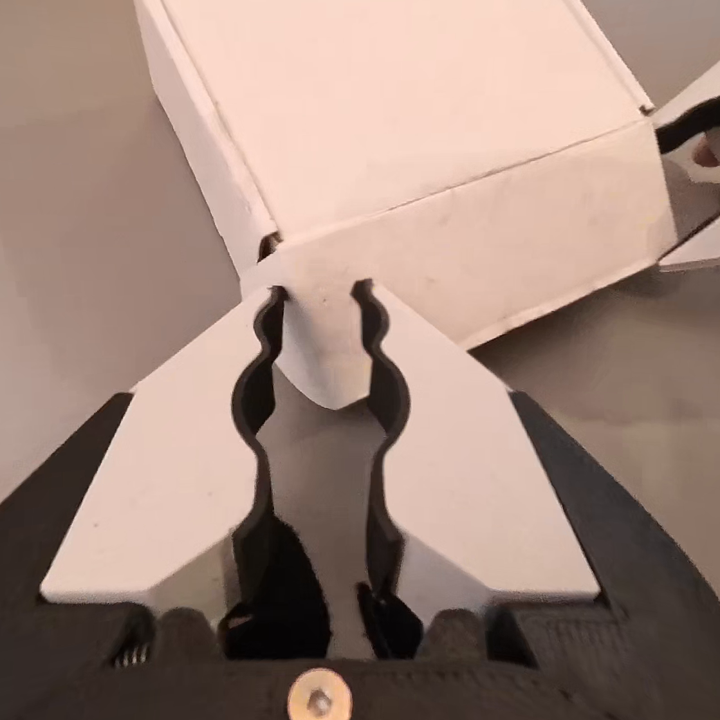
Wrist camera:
Of the surface at (446, 546) and the surface at (471, 21), the one in front from the camera's view is the surface at (446, 546).
The surface at (0, 610) appears at a camera distance of 2.3 in.
In the real scene, the surface at (0, 610) and the surface at (533, 551) are separated by 2.6 in, point to point.
Measured from the camera, the farther of the surface at (511, 485) and the surface at (498, 283) is the surface at (498, 283).
Measured from the camera, the surface at (33, 65) is 7.8 in away.
The distance from the camera to the surface at (533, 551) is 2.7 in.
